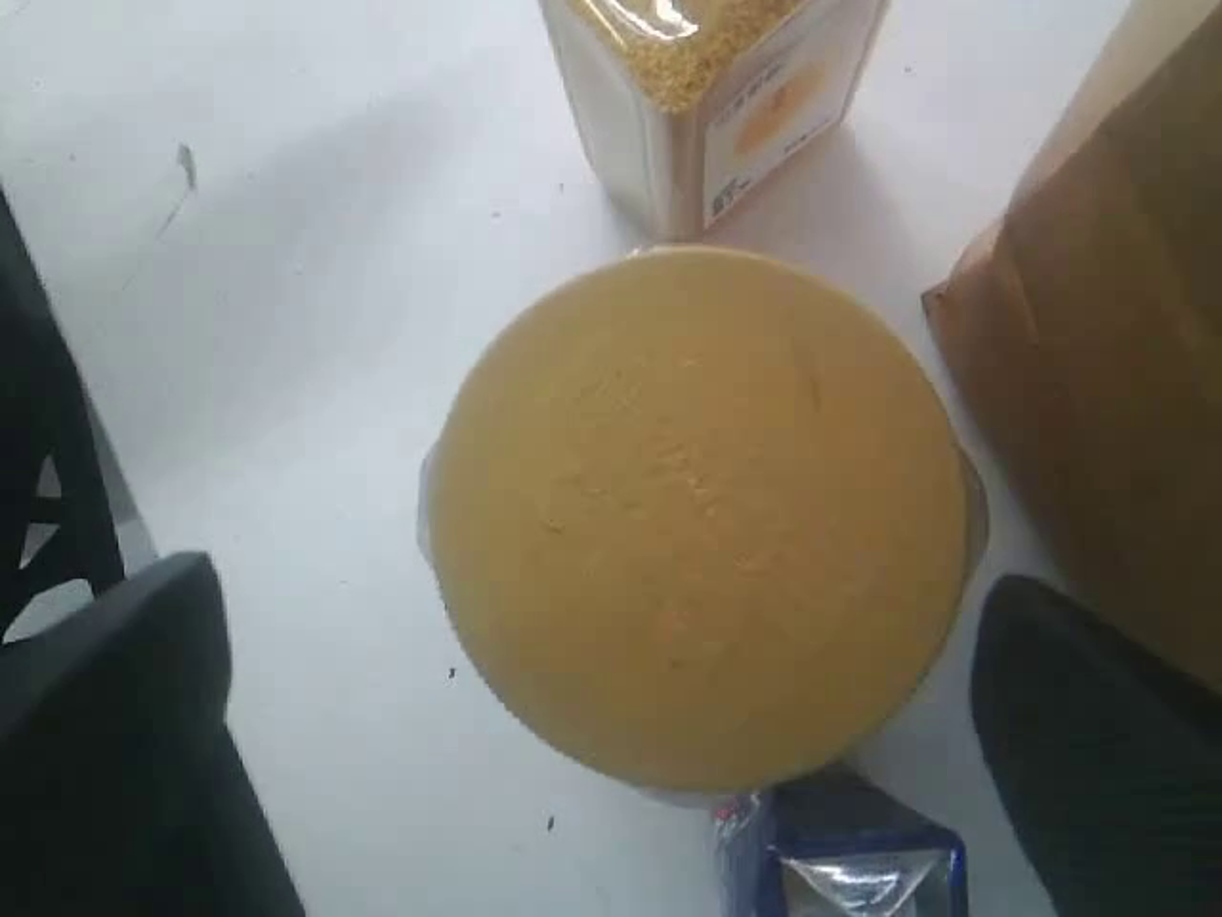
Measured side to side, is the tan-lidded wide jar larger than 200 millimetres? no
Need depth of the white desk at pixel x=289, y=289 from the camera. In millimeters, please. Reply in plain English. The camera is 341 millimetres from the white desk.
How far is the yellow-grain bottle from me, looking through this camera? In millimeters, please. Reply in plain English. 209 millimetres, roughly.
